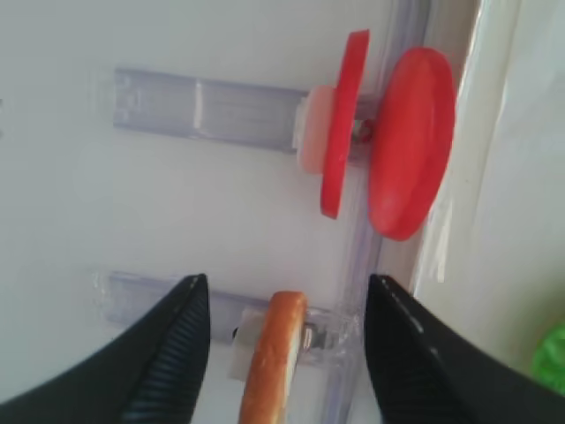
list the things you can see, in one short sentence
two red rounded pieces, an orange-brown piece, clear plastic strips, a bit of something green and two dark gripper fingers.
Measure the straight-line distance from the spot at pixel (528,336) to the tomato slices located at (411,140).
approximately 163 millimetres
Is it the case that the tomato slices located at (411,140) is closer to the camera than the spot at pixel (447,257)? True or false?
true
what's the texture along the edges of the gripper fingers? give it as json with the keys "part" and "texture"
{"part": "gripper fingers", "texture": "ridged"}
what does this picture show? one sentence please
a close-up of a pale surface with clear plastic strips, two flat red pieces and an orange-brown piece, with two dark gripper fingers poking in at the bottom.
